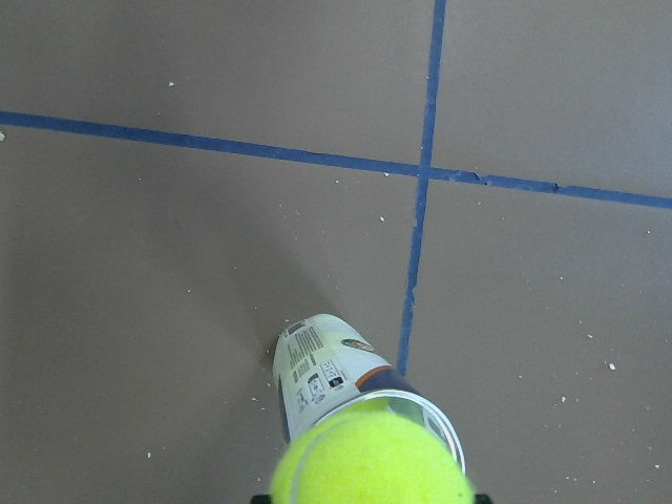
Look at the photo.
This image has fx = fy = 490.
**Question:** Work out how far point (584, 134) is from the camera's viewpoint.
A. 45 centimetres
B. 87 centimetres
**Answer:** A

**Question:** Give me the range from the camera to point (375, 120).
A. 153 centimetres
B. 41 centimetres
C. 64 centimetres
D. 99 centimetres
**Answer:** B

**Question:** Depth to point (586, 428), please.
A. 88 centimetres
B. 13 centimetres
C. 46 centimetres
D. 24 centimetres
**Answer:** C

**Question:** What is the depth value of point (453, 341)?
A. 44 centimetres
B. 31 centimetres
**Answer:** A

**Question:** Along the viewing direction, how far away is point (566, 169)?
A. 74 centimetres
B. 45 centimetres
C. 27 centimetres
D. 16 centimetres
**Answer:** B

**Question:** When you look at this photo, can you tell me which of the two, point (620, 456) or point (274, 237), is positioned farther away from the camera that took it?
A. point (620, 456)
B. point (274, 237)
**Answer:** A

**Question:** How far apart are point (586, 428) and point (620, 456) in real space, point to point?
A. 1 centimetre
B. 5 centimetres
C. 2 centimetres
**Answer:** B

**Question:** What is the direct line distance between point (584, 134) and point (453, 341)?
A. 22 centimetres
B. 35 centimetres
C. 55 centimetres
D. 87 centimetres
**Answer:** A

